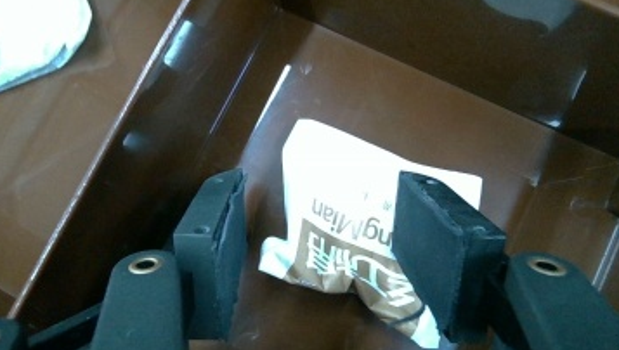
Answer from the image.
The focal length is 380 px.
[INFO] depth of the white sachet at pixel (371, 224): 9.8 cm
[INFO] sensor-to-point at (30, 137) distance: 11.9 cm
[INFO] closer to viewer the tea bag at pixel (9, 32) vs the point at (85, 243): the point at (85, 243)
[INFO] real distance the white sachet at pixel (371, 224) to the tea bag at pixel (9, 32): 12.9 cm
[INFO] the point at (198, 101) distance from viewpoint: 10.0 cm
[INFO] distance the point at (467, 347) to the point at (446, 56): 8.4 cm
